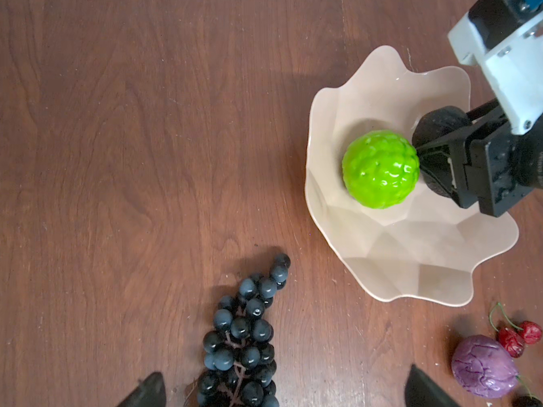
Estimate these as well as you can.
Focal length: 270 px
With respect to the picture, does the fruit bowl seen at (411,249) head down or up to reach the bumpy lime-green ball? up
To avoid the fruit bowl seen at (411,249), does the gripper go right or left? left
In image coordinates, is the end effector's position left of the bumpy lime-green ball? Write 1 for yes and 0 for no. 1
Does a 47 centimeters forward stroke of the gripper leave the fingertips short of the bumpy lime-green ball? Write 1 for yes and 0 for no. 0
